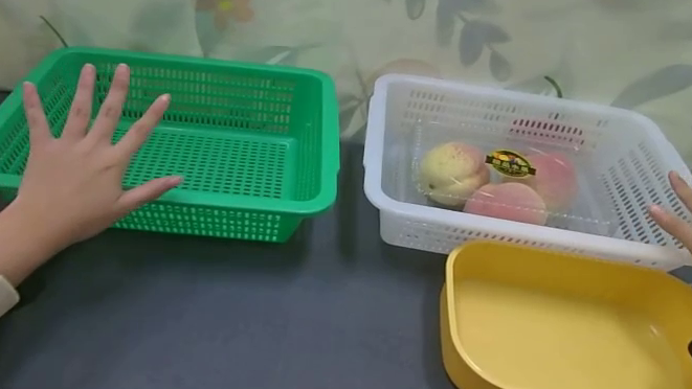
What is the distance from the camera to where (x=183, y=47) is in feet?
2.047

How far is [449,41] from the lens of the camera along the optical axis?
635 millimetres

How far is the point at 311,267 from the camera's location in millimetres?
555

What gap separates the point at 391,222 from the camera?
0.553 m

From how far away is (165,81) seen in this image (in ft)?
2.107

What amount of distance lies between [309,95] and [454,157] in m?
0.193

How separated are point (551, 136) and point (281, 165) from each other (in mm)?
354

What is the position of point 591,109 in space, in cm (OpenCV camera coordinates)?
(30.9, -12.1, 68.7)

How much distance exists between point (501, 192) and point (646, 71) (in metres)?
0.265

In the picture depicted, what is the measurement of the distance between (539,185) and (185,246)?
394mm

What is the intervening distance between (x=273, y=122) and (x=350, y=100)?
10.7 cm

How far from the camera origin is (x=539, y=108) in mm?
688

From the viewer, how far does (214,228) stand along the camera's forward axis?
49.2 cm

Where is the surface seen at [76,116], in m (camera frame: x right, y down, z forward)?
(-0.211, -0.067, 0.387)

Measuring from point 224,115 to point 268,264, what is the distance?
24.6 centimetres

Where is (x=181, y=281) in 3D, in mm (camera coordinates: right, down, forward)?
(-165, 96, 514)

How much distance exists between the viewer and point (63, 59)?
0.573 m

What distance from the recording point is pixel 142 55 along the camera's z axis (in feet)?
2.000
